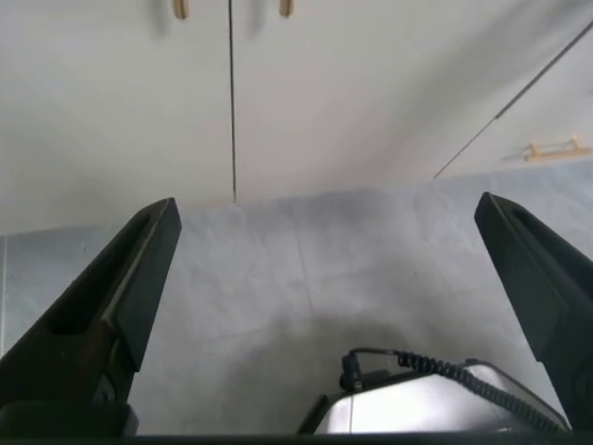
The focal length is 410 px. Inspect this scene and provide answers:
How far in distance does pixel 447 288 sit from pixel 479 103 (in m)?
0.411

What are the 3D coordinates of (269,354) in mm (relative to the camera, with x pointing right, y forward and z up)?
(-49, 732, -241)

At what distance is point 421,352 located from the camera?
77.2 cm

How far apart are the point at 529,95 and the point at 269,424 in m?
0.657

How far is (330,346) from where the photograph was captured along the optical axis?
2.462 ft

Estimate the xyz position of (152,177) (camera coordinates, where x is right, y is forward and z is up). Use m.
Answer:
(-0.202, 0.565, 0.063)

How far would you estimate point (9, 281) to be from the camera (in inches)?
27.30

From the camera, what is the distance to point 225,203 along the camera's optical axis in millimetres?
710

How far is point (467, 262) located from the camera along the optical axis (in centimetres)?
84.1

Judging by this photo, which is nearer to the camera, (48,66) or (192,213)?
(48,66)

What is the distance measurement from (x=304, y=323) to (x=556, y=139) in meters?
0.566

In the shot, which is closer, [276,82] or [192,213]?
[276,82]

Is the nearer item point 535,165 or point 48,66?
point 48,66

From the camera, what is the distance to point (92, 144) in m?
0.460

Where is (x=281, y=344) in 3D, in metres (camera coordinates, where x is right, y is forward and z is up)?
(-0.029, 0.741, -0.226)

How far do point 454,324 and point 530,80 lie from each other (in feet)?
1.578

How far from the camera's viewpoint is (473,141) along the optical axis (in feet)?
2.145

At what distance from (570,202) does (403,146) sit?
0.566 meters

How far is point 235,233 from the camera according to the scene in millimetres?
795

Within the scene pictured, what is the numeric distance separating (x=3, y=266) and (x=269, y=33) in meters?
0.632

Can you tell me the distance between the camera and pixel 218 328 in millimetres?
735

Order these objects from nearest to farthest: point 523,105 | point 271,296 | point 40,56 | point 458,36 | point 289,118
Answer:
point 40,56, point 458,36, point 289,118, point 523,105, point 271,296

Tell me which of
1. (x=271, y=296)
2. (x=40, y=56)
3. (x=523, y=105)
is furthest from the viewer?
(x=271, y=296)
